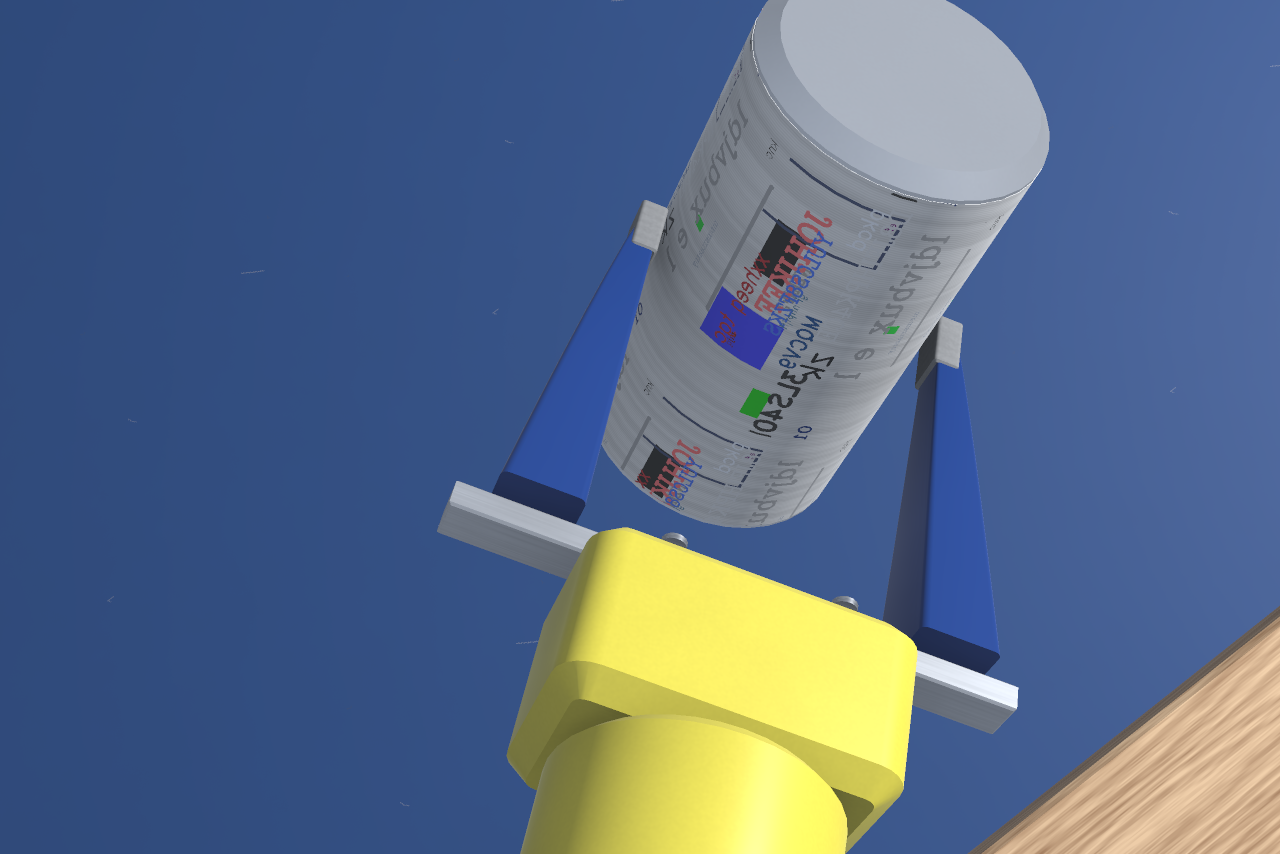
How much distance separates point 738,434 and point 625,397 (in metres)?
0.031

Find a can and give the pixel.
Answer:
(816, 247)

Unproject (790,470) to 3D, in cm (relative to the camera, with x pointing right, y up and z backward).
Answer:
(3.5, -1.0, -41.6)

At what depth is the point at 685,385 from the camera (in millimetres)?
402

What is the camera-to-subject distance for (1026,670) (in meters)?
1.254

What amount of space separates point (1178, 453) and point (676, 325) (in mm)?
960

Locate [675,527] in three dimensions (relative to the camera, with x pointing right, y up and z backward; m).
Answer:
(0.026, -0.072, -1.290)

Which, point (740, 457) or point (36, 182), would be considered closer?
point (740, 457)

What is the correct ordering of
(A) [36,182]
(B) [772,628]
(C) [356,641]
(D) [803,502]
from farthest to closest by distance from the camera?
(A) [36,182] → (C) [356,641] → (D) [803,502] → (B) [772,628]

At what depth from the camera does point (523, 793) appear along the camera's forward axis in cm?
125.9

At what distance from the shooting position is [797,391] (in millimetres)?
392

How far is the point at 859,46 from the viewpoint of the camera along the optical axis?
1.192ft

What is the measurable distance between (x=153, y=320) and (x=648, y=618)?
110.8cm

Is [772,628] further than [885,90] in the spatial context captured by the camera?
No

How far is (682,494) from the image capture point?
0.424 m

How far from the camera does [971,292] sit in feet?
4.304

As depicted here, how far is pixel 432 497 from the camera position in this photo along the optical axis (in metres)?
1.306

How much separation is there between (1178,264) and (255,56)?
2.346 ft
